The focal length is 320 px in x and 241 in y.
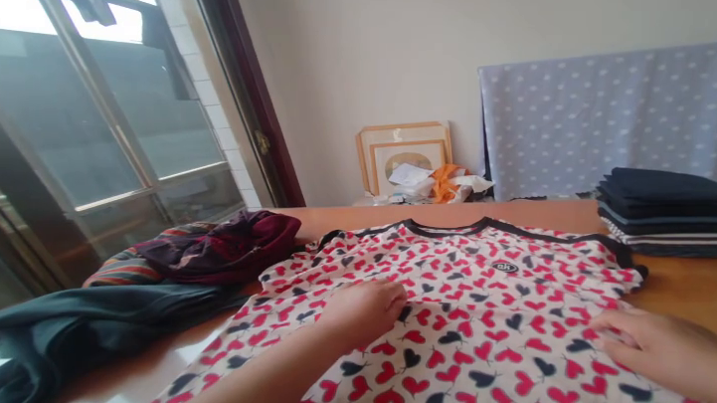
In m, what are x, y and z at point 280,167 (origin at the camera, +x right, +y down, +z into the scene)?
(-0.364, -0.225, 1.621)

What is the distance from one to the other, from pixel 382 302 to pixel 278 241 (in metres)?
0.346

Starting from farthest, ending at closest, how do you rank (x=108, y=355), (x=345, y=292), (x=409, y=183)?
(x=409, y=183) > (x=108, y=355) > (x=345, y=292)

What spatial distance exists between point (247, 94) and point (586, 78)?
135.8cm

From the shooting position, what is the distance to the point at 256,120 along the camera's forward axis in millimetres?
1454

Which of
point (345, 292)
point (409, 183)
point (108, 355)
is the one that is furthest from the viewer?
point (409, 183)

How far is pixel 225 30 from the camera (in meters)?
1.263

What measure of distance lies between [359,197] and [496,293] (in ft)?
4.465

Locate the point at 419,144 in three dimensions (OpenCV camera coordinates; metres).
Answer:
(0.307, -0.375, 1.525)

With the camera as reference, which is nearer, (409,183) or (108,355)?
(108,355)

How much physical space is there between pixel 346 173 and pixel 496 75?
977 mm

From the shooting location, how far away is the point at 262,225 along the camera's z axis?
716mm

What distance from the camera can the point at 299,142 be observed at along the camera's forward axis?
5.649 feet

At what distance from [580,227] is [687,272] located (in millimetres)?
201

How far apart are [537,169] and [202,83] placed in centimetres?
152.5

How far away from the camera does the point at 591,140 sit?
1145 mm

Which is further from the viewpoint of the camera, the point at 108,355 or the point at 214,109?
the point at 214,109

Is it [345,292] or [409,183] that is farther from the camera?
[409,183]

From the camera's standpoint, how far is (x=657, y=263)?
45.7cm

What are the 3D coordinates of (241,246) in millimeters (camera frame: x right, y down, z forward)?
(-223, 115, 688)

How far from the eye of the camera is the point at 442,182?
1.376m

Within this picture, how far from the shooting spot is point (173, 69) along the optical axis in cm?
238.8

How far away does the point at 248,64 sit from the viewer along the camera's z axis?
1.366 metres
